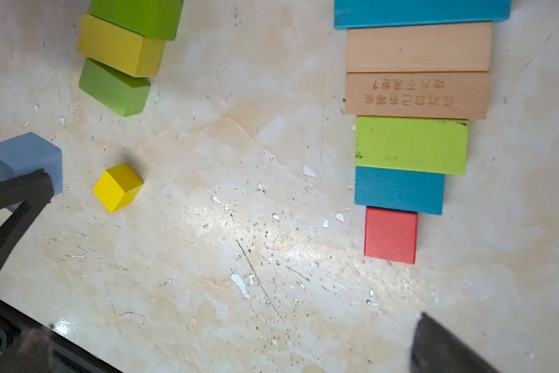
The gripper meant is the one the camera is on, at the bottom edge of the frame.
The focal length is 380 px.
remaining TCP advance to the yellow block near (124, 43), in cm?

21.5 centimeters.

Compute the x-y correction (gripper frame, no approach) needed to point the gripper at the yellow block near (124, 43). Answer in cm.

8.3 centimeters to the left and 2.1 centimeters up.

